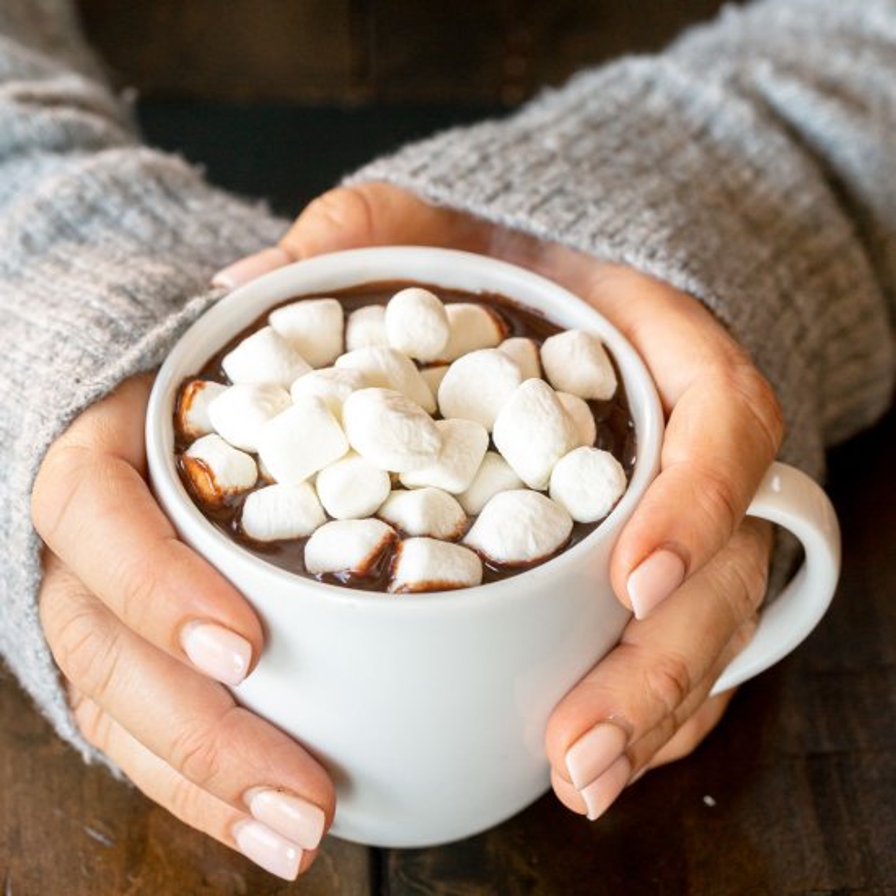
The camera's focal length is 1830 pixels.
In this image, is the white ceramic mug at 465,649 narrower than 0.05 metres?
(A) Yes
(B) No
B
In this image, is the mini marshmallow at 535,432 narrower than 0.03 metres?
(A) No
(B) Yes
B
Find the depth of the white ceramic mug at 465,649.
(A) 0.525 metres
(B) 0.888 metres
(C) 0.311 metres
C
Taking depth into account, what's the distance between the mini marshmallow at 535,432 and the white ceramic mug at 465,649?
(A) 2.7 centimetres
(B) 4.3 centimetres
B
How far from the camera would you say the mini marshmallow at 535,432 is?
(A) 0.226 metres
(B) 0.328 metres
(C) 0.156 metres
B
